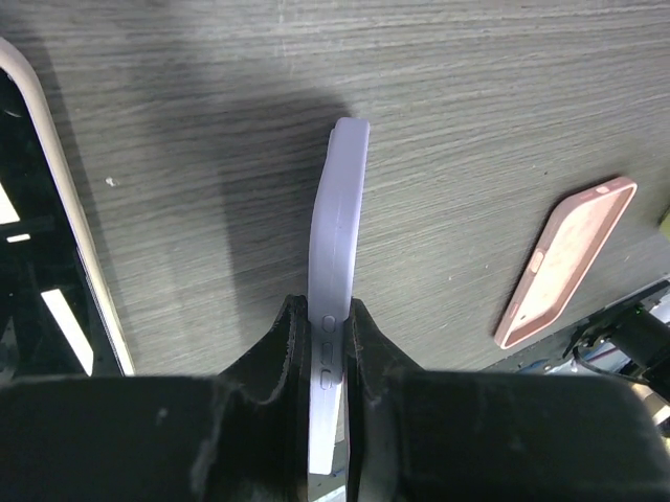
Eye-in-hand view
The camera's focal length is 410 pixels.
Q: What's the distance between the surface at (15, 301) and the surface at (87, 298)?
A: 1.9 centimetres
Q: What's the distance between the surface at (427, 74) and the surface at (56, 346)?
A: 17.0 centimetres
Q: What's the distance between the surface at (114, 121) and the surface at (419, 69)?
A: 10.9 centimetres
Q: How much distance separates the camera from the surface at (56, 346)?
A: 14.1 centimetres
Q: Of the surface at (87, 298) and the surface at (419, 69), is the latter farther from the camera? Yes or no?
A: Yes
